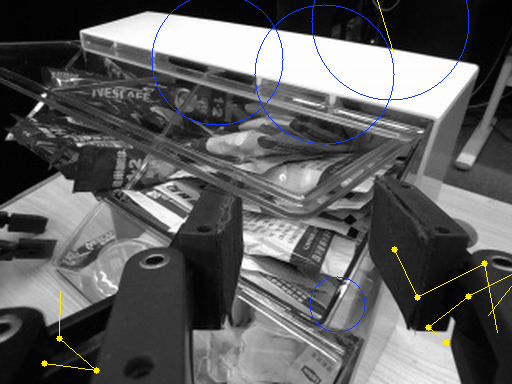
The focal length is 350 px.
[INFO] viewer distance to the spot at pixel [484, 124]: 157.4 centimeters
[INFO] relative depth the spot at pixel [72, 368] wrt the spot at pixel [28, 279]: -36.0 centimeters
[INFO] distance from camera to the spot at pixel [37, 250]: 42.6 centimeters
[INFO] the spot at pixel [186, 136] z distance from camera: 22.0 centimeters
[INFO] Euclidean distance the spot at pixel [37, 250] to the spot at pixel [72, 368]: 42.8 centimeters
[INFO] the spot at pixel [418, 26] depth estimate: 154.9 centimeters
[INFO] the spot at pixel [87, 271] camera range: 31.9 centimeters
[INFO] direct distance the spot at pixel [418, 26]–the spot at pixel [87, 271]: 173.9 centimeters
